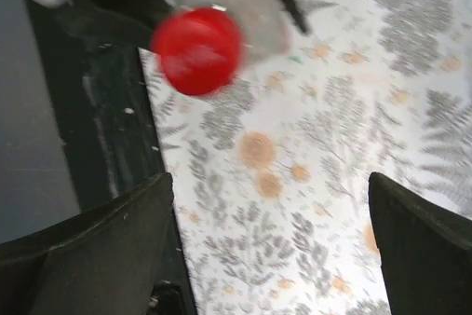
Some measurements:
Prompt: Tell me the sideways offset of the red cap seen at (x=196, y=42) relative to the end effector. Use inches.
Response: The left-right offset of the red cap seen at (x=196, y=42) with respect to the end effector is 0.9 in to the left.

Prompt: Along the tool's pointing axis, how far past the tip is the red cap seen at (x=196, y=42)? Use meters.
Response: The gripper's remaining advance to be level with the red cap seen at (x=196, y=42) is 0.019 m.

